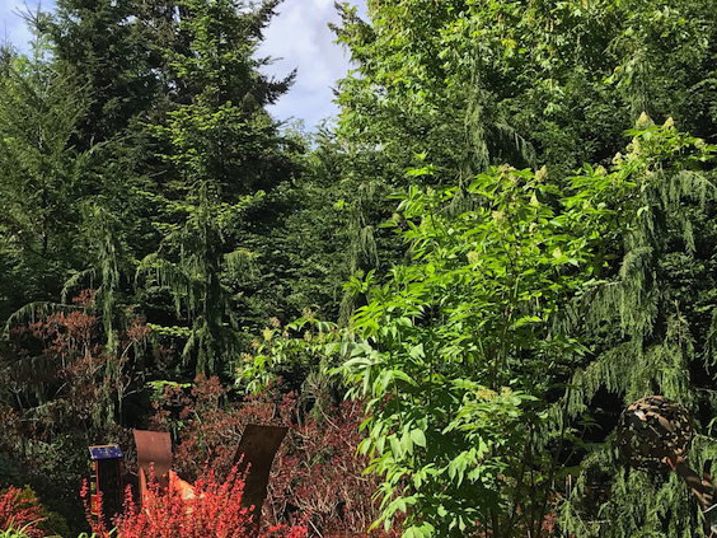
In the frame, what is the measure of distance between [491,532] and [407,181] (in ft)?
22.3

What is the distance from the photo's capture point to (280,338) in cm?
519

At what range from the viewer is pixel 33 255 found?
13.1 metres

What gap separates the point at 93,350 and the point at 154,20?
1036cm

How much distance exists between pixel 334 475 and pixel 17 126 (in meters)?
9.96

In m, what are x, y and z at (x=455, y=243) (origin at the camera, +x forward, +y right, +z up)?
(4.75, 0.55, 0.14)

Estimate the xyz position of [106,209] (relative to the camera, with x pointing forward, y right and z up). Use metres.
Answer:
(12.52, -3.77, 0.88)

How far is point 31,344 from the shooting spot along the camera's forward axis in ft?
40.3

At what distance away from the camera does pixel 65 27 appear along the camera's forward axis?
54.2 feet

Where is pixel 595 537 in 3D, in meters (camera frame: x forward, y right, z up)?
(5.95, 1.72, -1.95)

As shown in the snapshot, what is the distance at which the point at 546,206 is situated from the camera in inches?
178

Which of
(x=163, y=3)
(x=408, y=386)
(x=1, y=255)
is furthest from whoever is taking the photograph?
(x=163, y=3)

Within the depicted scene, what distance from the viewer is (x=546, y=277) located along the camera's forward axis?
4650mm

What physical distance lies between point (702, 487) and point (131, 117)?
553 inches

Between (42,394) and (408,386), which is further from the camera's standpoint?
(42,394)

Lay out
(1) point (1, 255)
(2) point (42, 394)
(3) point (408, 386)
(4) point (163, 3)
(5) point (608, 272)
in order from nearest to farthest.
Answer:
(3) point (408, 386), (5) point (608, 272), (2) point (42, 394), (1) point (1, 255), (4) point (163, 3)

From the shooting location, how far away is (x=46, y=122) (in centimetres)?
1421

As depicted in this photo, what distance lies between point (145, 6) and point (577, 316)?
1591 centimetres

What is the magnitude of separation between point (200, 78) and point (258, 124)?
1.57 meters

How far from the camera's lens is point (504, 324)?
472 cm

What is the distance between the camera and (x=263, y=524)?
6.83m

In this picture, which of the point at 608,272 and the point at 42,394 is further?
the point at 42,394

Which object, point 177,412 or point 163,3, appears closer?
point 177,412
